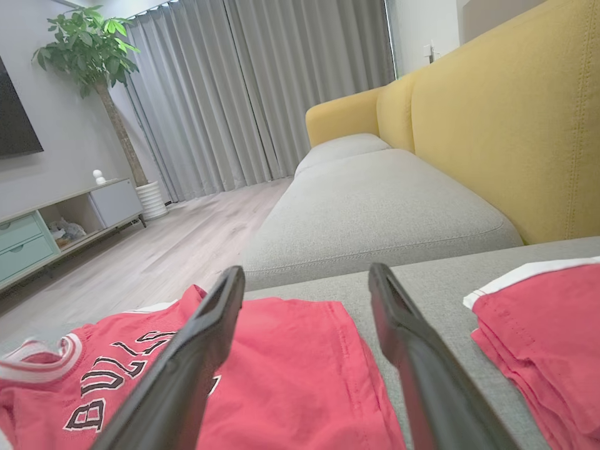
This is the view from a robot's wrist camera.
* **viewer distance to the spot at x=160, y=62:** 3.51m
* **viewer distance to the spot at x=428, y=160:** 1.23m
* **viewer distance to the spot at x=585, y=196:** 0.45m
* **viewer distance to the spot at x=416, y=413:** 0.07m
